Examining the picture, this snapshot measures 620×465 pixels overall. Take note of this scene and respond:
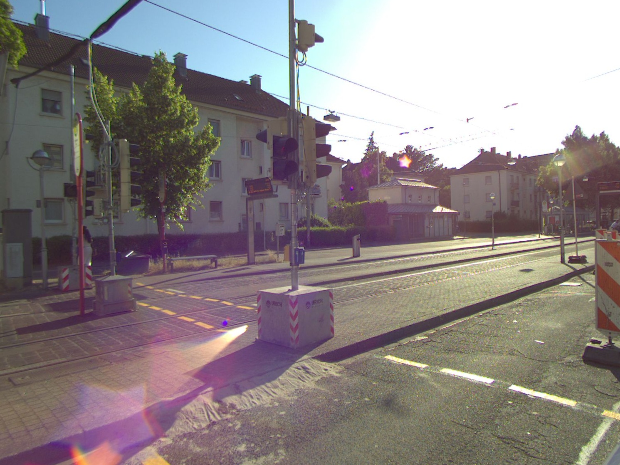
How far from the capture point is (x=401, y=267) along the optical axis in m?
13.9

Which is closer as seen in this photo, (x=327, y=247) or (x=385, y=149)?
(x=327, y=247)

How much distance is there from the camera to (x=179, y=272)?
14.2 metres

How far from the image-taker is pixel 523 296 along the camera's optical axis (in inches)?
330

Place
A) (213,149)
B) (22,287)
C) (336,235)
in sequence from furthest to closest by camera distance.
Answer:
(336,235) > (213,149) > (22,287)

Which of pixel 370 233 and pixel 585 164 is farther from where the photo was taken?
pixel 585 164

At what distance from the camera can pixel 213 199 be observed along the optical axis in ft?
98.2

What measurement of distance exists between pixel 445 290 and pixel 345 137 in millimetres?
11073

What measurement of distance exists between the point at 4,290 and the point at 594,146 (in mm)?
68479

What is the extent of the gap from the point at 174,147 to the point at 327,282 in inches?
273

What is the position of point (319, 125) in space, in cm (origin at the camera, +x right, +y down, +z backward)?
(12, -137, -547)

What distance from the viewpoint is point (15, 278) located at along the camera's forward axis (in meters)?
11.0

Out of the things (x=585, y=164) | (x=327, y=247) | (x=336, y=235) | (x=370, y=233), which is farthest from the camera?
(x=585, y=164)

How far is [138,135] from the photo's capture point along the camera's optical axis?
1420cm

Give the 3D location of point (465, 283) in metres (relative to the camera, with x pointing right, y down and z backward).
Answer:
(3.55, 1.12, -9.43)

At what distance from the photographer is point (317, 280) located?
11114mm

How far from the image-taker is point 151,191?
15.0 metres

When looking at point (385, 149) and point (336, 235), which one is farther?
point (385, 149)

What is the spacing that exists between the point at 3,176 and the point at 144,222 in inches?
297

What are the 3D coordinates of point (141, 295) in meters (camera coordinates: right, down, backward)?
(-4.15, 1.50, -10.23)

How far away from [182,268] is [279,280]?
5.30 meters

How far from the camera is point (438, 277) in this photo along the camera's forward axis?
38.9ft

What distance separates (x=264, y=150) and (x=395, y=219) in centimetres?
1583
